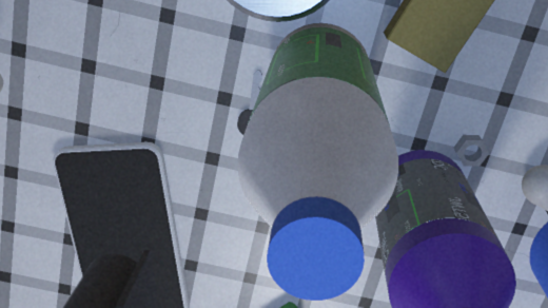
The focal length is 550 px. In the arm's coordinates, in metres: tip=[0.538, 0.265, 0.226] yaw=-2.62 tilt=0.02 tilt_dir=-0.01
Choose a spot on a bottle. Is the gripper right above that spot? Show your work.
Bottle: pixel (317, 159)
Going straight down, the gripper lands at: (338, 14)
Gap right in the picture ≈ -0.011 m
Gap up in the picture ≈ -0.020 m
Picture right, in the arm's axes = (cos(yaw), sin(yaw)) = (cos(-2.62), sin(-2.62)) = (-0.867, -0.498)
Picture up, in the arm's axes = (-sin(yaw), cos(yaw)) = (0.498, -0.867)
Move = gap right × picture right + gap up × picture up = -0.011 × (-0.867, -0.498) + (-0.020) × (0.498, -0.867) = (0.000, 0.023) m
Goal = tip + move = (0.538, 0.265) + (0.000, 0.023) = (0.538, 0.288) m
Distance to move = √(0.000² + 0.023²) = 0.023 m
Lined up (within 0.02 m)? 0.023 ≥ 0.02, so no
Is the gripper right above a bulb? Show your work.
Bulb: pixel (547, 193)
Going straight down, the gripper lands at: (338, 14)
Gap right in the picture ≈ 0.138 m
Gap up in the picture ≈ -0.116 m
Picture right, in the arm's axes = (cos(yaw), sin(yaw)) = (cos(-2.62), sin(-2.62)) = (-0.867, -0.498)
Picture up, in the arm's axes = (-sin(yaw), cos(yaw)) = (0.498, -0.867)
Move = gap right × picture right + gap up × picture up = 0.138 × (-0.867, -0.498) + (-0.116) × (0.498, -0.867) = (-0.177, 0.032) m
Goal = tip + move = (0.538, 0.265) + (-0.177, 0.032) = (0.361, 0.297) m
Distance to move = √((-0.177)² + 0.032²) = 0.180 m
Lined up (within 0.02 m)? 0.180 ≥ 0.02, so no
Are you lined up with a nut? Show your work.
Nut: pixel (476, 155)
Going straight down, the gripper lands at: (338, 14)
Gap right in the picture ≈ 0.096 m
Gap up in the picture ≈ -0.099 m
Picture right, in the arm's axes = (cos(yaw), sin(yaw)) = (cos(-2.62), sin(-2.62)) = (-0.867, -0.498)
Picture up, in the arm's axes = (-sin(yaw), cos(yaw)) = (0.498, -0.867)
Move = gap right × picture right + gap up × picture up = 0.096 × (-0.867, -0.498) + (-0.099) × (0.498, -0.867) = (-0.133, 0.038) m
Goal = tip + move = (0.538, 0.265) + (-0.133, 0.038) = (0.405, 0.303) m
Distance to move = √((-0.133)² + 0.038²) = 0.138 m
Lined up (within 0.02 m)? 0.138 ≥ 0.02, so no
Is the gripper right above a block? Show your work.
Block: pixel (446, 4)
Going straight down, the gripper lands at: (338, 14)
Gap right in the picture ≈ 0.064 m
Gap up in the picture ≈ 0.008 m
Picture right, in the arm's axes = (cos(yaw), sin(yaw)) = (cos(-2.62), sin(-2.62)) = (-0.867, -0.498)
Picture up, in the arm's axes = (-sin(yaw), cos(yaw)) = (0.498, -0.867)
Move = gap right × picture right + gap up × picture up = 0.064 × (-0.867, -0.498) + 0.008 × (0.498, -0.867) = (-0.052, -0.039) m
Goal = tip + move = (0.538, 0.265) + (-0.052, -0.039) = (0.486, 0.226) m
Distance to move = √((-0.052)² + (-0.039)²) = 0.065 m
Lined up (within 0.02 m)? 0.065 ≥ 0.02, so no
